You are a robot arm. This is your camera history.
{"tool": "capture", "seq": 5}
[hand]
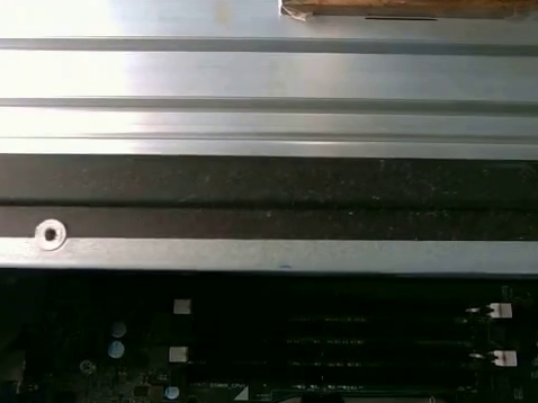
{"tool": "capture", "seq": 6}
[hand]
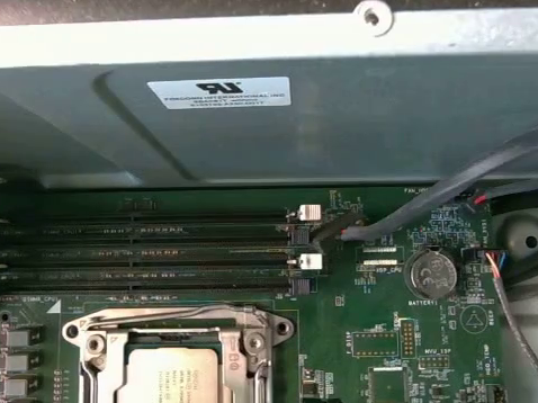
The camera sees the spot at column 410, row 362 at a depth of 7.6 inches.
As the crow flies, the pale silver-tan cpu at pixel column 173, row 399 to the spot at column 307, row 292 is 2.9 inches.
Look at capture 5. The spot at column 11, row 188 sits 2.8 inches from the camera.
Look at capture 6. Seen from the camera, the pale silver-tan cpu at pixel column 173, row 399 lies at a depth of 7.3 inches.
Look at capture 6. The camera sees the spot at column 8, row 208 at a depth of 7.9 inches.
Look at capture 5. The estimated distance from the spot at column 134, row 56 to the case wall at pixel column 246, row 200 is 9.1 inches.
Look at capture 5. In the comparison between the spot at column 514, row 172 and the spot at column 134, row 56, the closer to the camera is the spot at column 514, row 172.
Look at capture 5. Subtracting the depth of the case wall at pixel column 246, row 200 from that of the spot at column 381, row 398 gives 5.1 inches.
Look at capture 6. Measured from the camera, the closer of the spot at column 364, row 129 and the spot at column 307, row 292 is the spot at column 364, row 129.
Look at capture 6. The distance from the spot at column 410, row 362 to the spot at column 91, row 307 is 5.7 inches.
